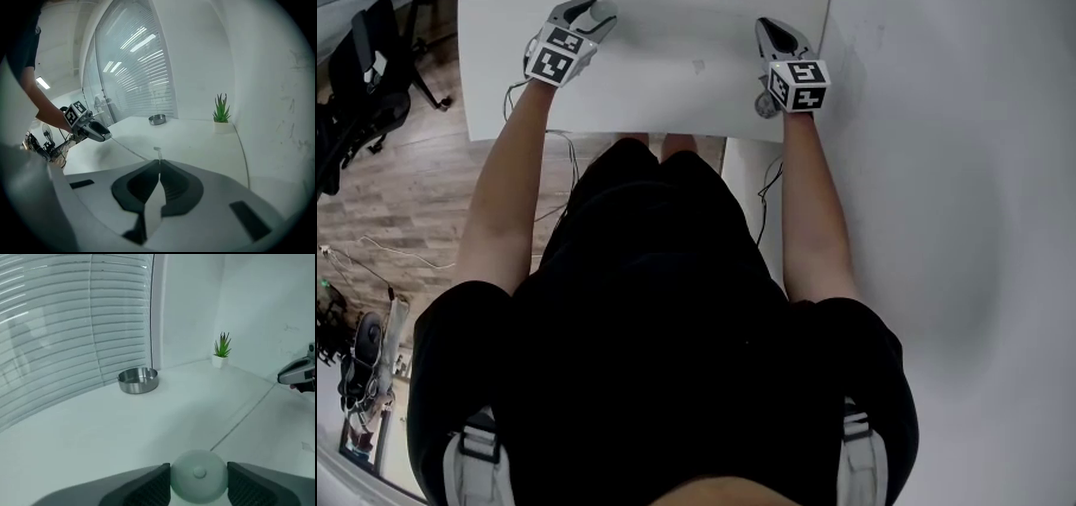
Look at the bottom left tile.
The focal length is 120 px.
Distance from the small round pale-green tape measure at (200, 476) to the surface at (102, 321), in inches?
15.2 in
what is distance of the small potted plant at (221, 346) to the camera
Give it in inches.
That's 17.0 in.
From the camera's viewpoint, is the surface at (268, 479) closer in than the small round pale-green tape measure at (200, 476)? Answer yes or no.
Yes.
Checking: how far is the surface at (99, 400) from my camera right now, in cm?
The depth is 31.3 cm.
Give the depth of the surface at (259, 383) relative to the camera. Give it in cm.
Roughly 33.5 cm.
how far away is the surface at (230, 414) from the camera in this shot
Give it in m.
It's roughly 0.223 m from the lens.
